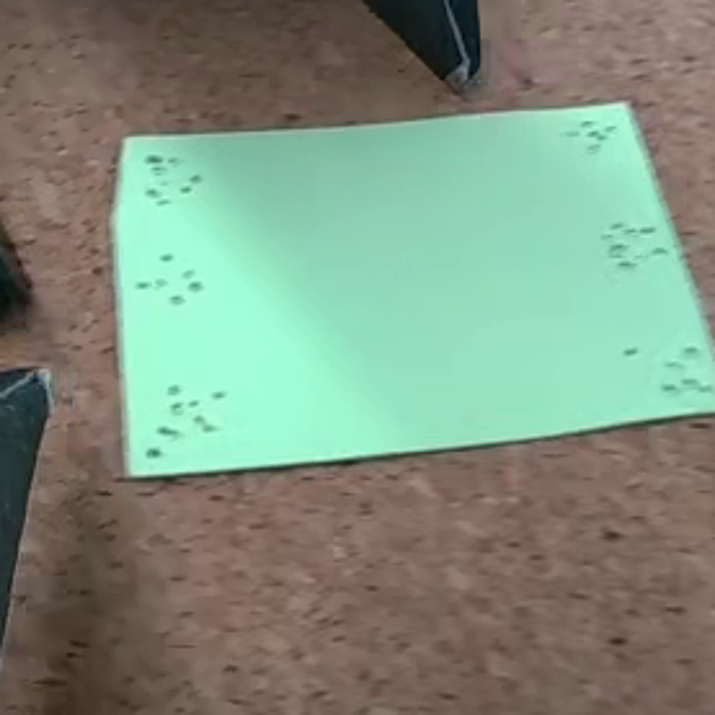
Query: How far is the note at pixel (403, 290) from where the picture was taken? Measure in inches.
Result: 5.2 in from the camera.
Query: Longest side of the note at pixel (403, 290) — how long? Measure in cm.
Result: About 7.5 cm, I think.
